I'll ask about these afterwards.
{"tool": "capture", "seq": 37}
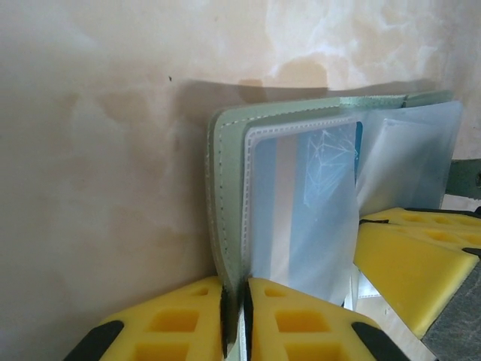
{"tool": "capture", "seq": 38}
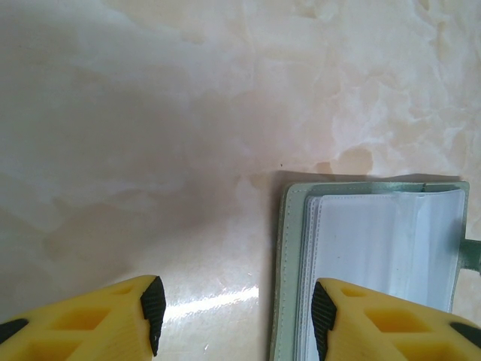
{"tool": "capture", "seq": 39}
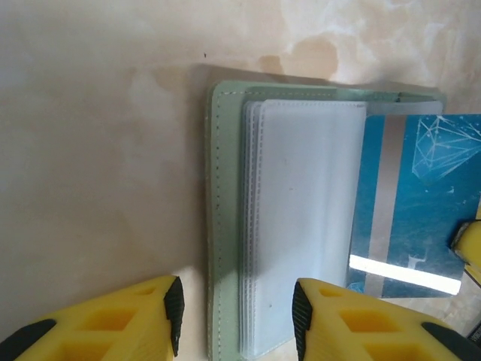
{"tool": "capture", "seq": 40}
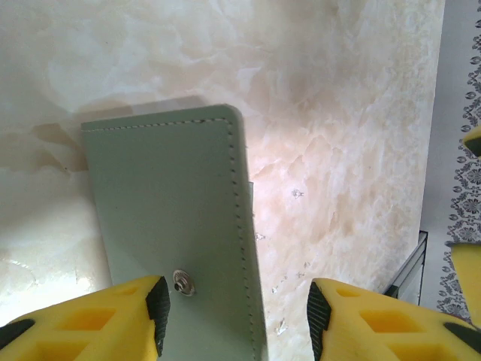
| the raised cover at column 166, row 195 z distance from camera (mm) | 88 |
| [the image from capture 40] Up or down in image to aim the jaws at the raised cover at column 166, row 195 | up |
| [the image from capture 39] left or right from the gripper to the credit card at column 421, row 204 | right |
